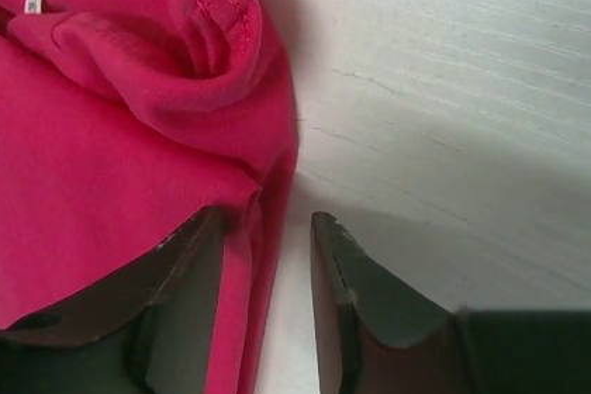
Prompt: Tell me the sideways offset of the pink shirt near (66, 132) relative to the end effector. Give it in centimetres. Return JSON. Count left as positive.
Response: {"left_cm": 6.4}

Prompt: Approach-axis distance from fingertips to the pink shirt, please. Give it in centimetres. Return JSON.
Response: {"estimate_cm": 3.5}

